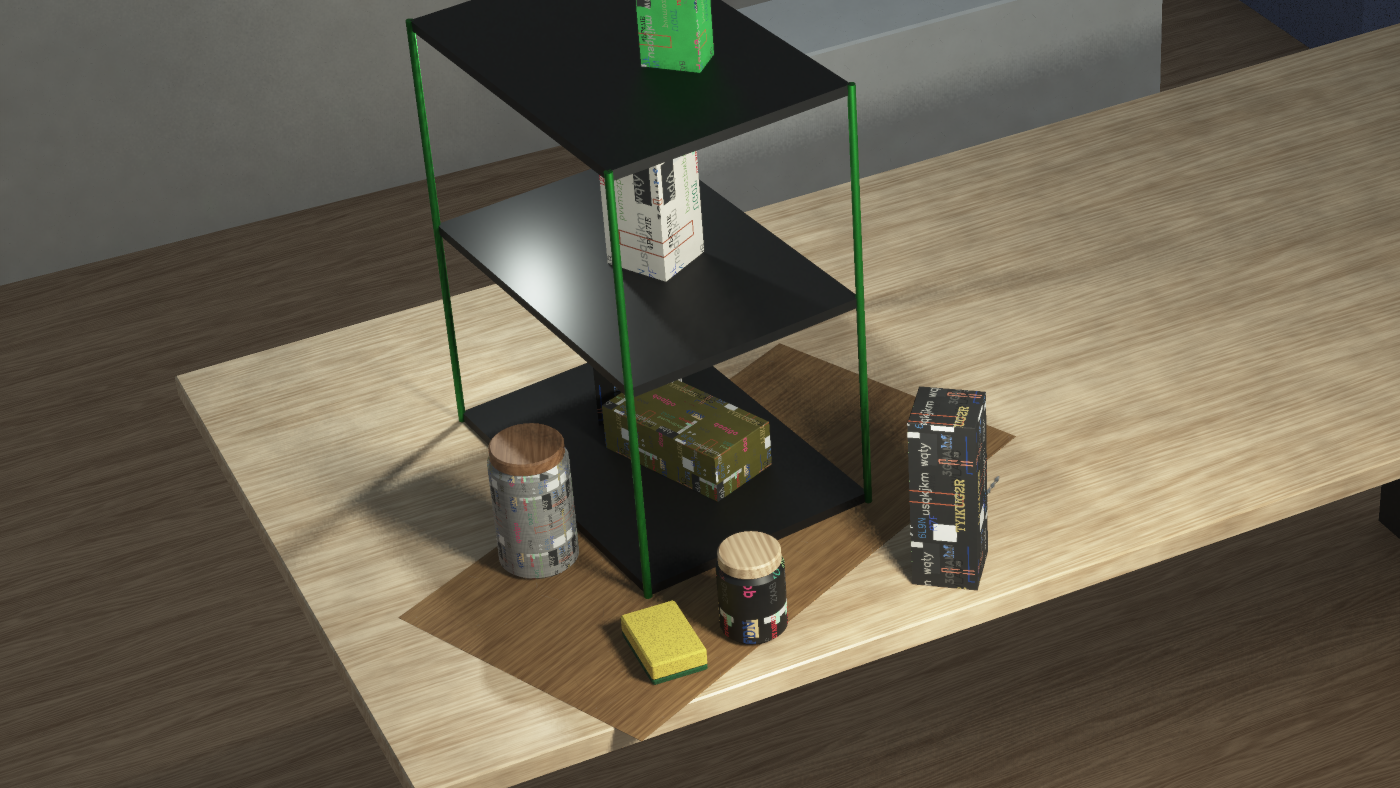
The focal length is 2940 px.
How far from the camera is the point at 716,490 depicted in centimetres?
311.5

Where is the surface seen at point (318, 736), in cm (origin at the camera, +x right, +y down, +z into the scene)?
(-54.3, 48.8, 418.9)

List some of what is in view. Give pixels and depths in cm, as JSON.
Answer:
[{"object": "sponge", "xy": [664, 642], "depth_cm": 290.9}, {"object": "jar", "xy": [532, 501], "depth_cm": 298.9}]

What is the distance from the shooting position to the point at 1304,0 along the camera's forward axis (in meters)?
5.682

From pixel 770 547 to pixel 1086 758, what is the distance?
4.184 ft

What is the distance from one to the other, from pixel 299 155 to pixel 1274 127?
2208 mm

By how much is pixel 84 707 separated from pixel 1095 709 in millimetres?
1458

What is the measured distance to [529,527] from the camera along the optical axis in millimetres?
3007

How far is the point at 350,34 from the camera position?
17.408 ft

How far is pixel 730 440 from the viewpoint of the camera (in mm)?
3117

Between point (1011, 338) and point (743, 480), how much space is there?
1.364ft

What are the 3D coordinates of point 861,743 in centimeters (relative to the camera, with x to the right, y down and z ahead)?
(22.5, 48.7, 410.0)

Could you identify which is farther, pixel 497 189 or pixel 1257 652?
pixel 497 189

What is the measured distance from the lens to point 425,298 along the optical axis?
203.19 inches

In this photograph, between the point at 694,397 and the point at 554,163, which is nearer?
the point at 694,397

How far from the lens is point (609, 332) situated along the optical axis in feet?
9.717

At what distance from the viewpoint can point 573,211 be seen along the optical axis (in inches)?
124.72

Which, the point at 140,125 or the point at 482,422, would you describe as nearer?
the point at 482,422
